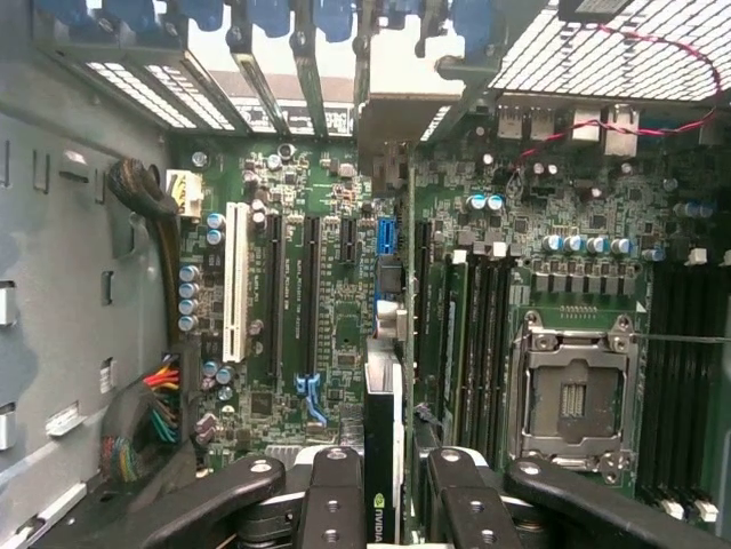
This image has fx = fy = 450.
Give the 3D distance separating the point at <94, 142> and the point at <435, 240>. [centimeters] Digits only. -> 17.1
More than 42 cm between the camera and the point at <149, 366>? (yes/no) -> no
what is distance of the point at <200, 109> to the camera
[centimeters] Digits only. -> 20.5
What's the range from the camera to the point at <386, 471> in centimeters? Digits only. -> 11.7
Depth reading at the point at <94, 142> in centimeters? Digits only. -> 17.9
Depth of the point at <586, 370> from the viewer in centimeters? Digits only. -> 26.2
